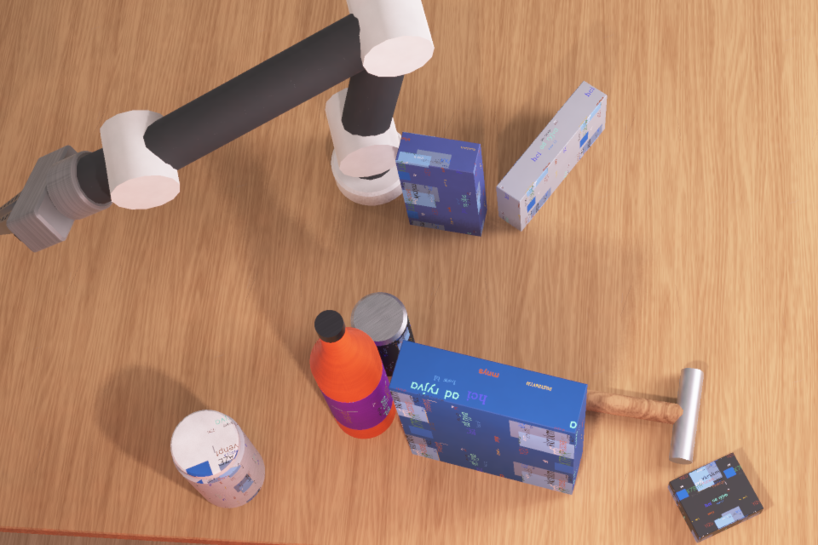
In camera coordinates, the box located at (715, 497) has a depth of 1.62 meters.
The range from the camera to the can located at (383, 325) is 1.63 meters.
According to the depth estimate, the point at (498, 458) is 1.60 meters from the camera.
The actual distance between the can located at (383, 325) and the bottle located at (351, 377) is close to 0.12 meters.
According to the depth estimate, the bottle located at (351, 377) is 1.53 meters from the camera.
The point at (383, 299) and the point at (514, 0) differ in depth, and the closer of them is the point at (383, 299).
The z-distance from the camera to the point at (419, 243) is 1.80 meters.
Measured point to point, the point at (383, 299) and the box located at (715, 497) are 0.44 meters apart.
